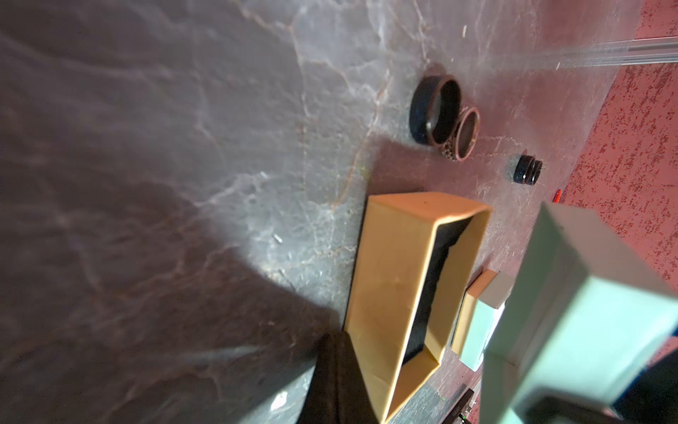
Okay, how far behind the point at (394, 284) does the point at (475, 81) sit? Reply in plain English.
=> Depth difference is 1.3 inches.
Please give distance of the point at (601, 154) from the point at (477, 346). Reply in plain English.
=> Somewhere around 24.9 inches.
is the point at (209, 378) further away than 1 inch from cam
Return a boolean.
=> True
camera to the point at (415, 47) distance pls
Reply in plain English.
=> Roughly 3.0 inches.
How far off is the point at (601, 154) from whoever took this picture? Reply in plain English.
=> That's 21.7 inches.
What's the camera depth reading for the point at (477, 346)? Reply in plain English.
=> Roughly 8.7 inches.
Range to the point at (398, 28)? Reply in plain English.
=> Depth: 2.7 inches.
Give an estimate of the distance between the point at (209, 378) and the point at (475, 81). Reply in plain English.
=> I'd say 5.7 inches.
